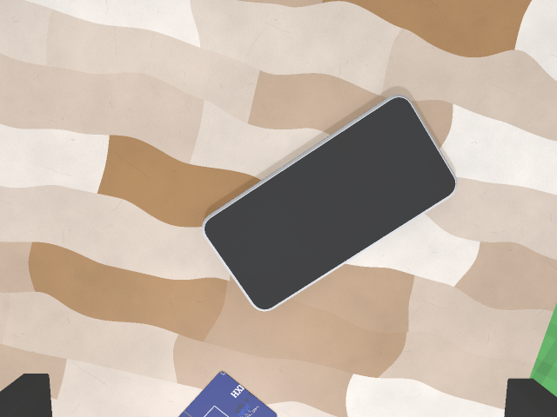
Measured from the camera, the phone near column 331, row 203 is 11 inches away.
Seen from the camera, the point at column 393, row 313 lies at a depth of 12 inches.
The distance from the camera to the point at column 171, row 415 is 12 inches.
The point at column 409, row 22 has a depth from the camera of 11 inches.
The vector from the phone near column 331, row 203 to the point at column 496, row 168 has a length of 4 inches.
